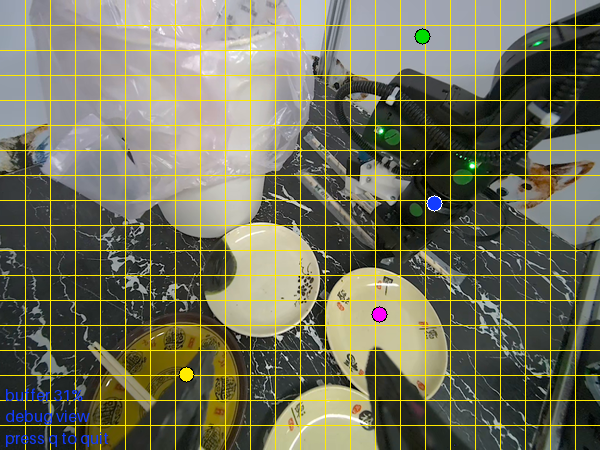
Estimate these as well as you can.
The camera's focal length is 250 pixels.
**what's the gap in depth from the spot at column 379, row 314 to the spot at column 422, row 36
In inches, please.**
8.5 in

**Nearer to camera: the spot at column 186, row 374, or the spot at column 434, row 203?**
the spot at column 186, row 374

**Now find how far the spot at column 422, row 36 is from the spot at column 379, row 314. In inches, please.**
22.2 in

